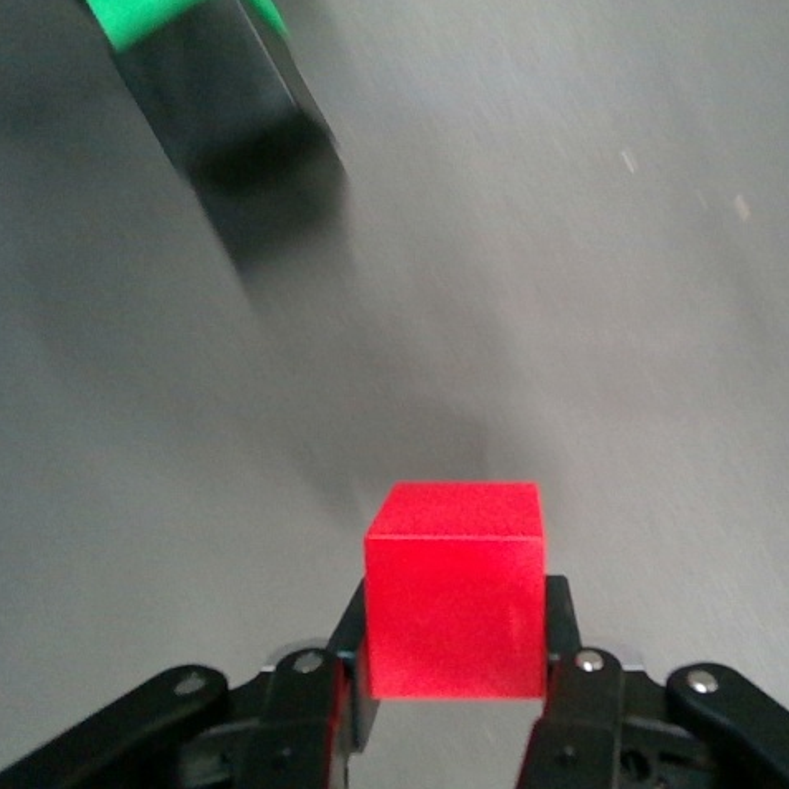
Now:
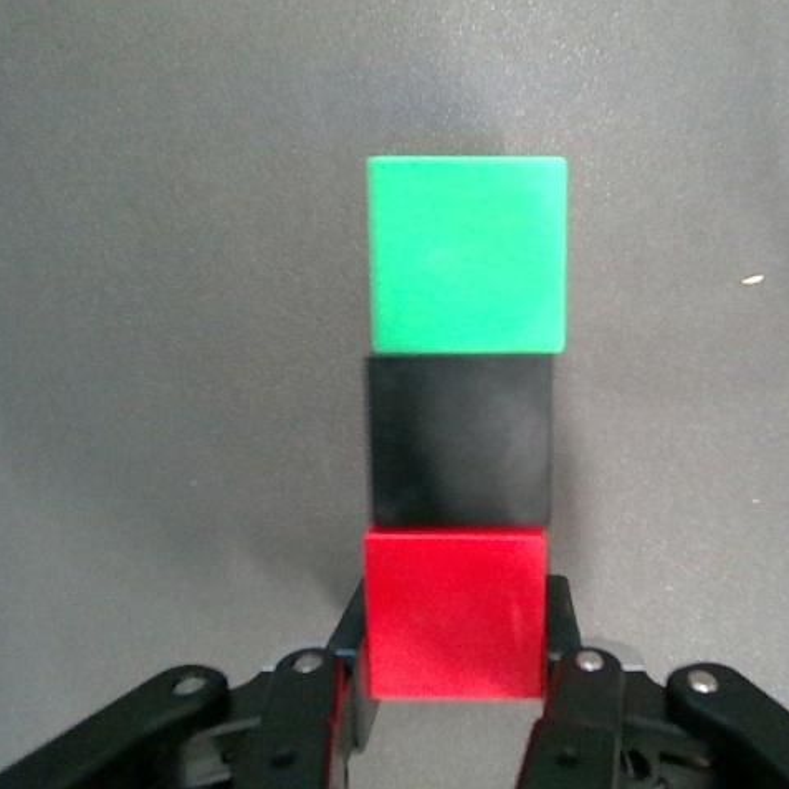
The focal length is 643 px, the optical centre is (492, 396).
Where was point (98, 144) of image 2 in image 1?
out of view
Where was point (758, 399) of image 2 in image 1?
[559, 84]
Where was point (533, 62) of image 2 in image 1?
out of view
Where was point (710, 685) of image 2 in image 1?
on the gripper
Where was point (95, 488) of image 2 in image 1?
[46, 240]
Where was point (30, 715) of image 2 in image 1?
[24, 427]
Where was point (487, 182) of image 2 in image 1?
out of view
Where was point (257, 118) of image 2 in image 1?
out of view
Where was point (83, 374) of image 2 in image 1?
[24, 152]
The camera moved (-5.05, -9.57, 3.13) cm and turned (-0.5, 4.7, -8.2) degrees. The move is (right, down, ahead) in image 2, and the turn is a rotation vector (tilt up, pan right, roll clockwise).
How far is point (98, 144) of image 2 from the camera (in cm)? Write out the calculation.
Same point in image 1: out of view, so can't triangulate
Depth by eye ≈ 15.4 cm
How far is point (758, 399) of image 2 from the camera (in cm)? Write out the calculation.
Same point in image 1: (559, 84)
Lens distortion: small
Corrected for the turn = (559, 84) rotated by (0.5, -4.7, 8.2) degrees = (550, 89)
Shift in y = 89 - 399 = -310 px
Pixels from centre = 89 - 396 = -307 px
Depth = (focal length * move down - pixels from centre * move ahead) / shift = (643 * (-9.57) - (-307) * 3.13) / (-310) = (-6153.51 - (-960.91)) / (-310) = -5192.6 / (-310) = 16.8 cm
